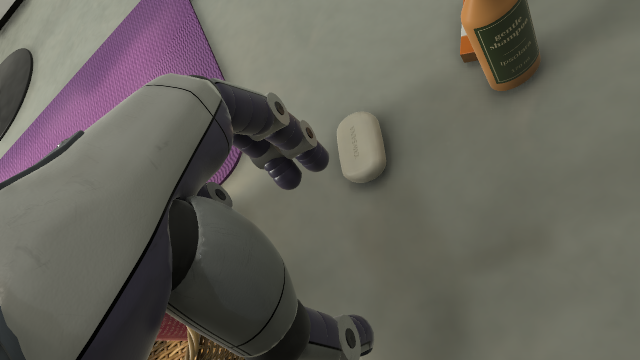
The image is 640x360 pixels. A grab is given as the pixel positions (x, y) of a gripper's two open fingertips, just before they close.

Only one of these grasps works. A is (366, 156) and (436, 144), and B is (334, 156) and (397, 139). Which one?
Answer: B

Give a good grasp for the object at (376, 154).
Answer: [[337, 159], [393, 140]]

